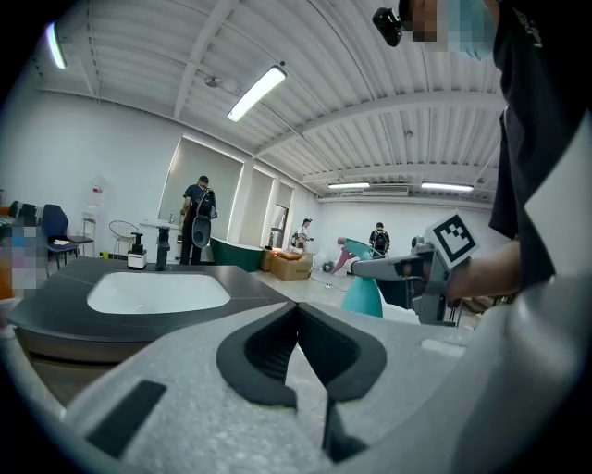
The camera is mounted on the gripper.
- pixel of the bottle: (363, 295)
